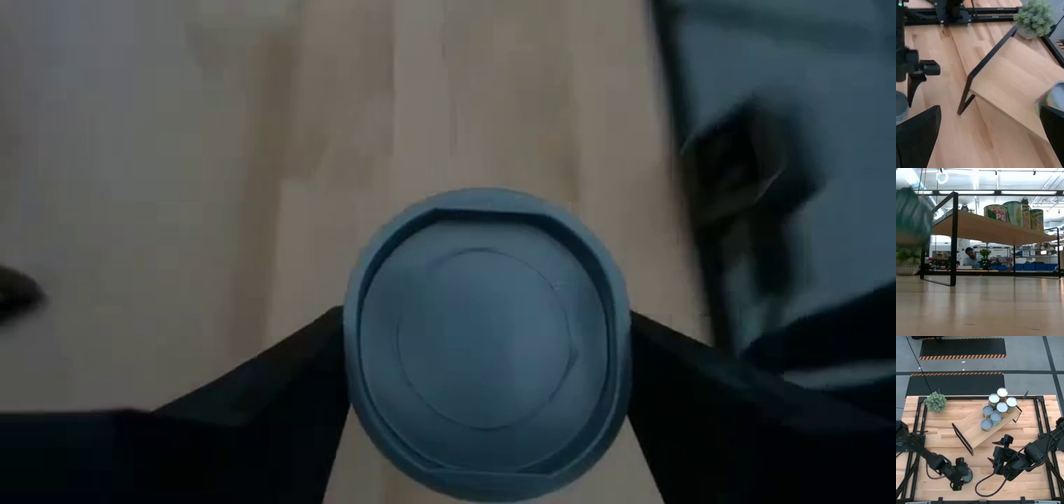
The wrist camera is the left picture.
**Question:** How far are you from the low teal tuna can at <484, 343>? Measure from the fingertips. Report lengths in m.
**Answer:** 0.010 m

